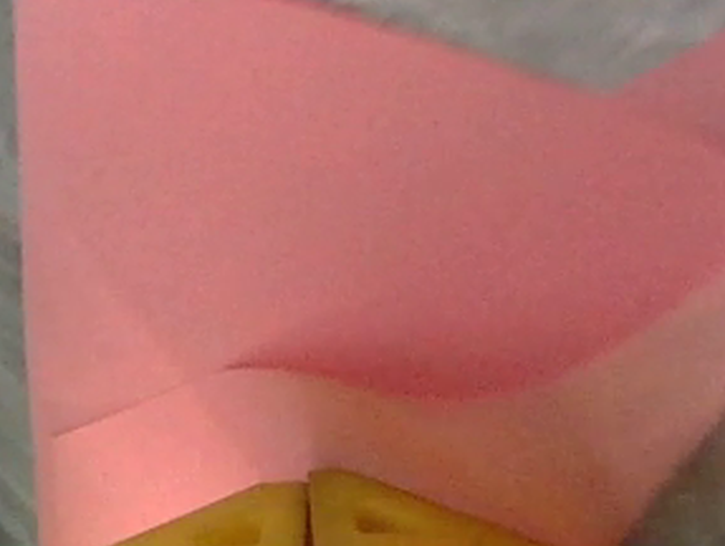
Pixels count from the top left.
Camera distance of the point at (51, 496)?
Around 13.4 cm.
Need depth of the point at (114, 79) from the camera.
I'd estimate 9.8 cm.
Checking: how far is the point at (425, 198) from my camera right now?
Roughly 7.8 cm from the viewpoint.
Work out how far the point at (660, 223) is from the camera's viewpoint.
Close to 6.6 cm.
